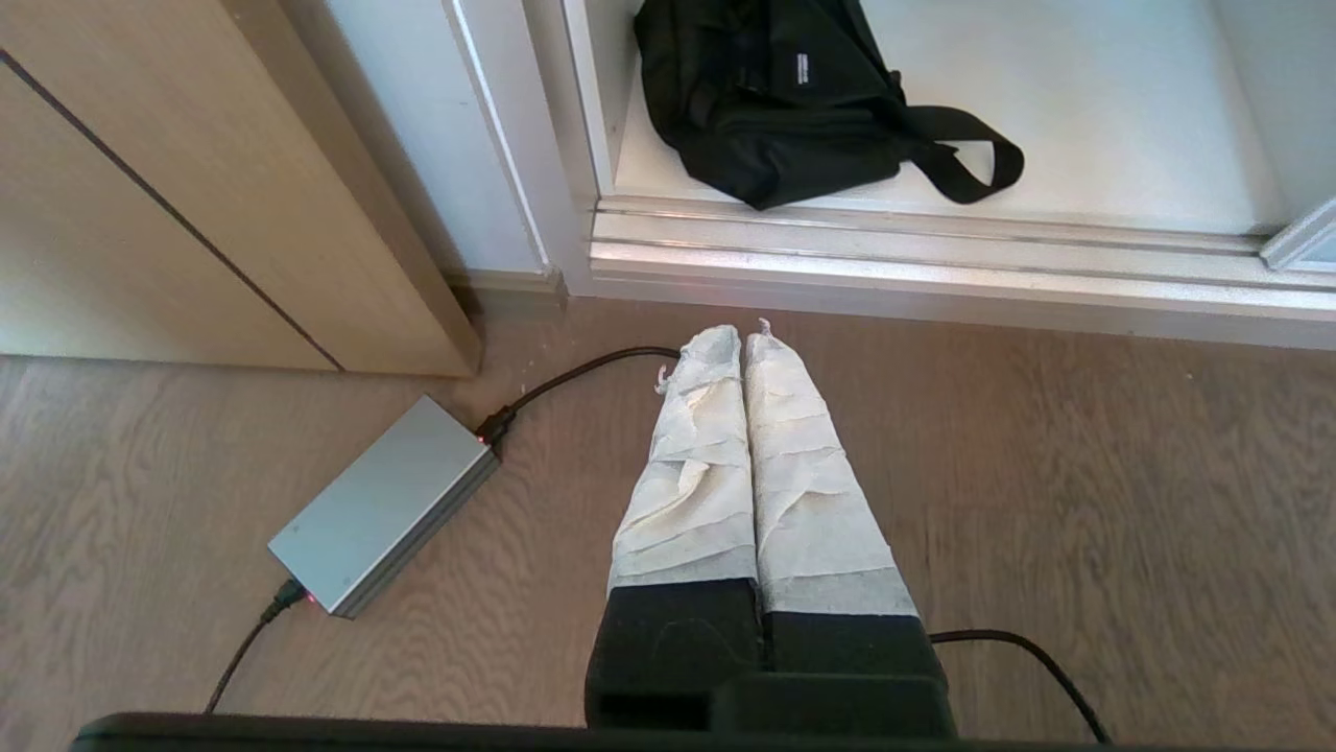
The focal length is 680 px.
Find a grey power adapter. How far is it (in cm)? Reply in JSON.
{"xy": [363, 525], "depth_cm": 67.7}
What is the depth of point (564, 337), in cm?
82.1
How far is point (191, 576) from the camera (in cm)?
72.2
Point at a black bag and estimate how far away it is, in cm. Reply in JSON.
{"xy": [786, 121], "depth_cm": 73.8}
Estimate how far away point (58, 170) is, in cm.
47.6
